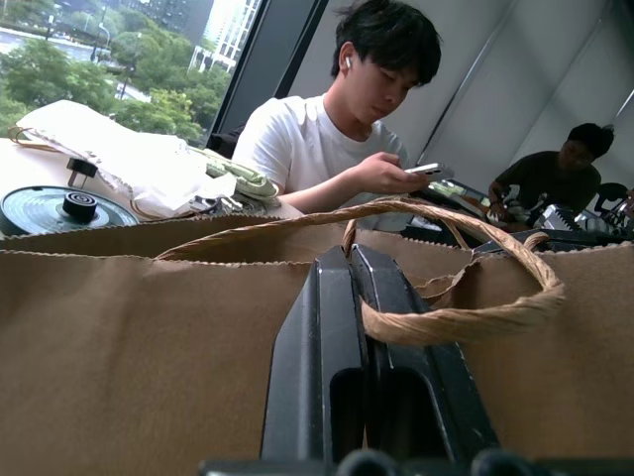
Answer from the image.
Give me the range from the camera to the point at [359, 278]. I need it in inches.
3.2 inches
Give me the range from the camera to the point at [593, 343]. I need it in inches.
3.4 inches
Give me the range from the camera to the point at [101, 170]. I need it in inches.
18.0 inches
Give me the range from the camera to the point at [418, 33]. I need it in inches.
29.5 inches
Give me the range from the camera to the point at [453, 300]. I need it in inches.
3.8 inches
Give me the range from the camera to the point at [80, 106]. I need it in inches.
21.2 inches
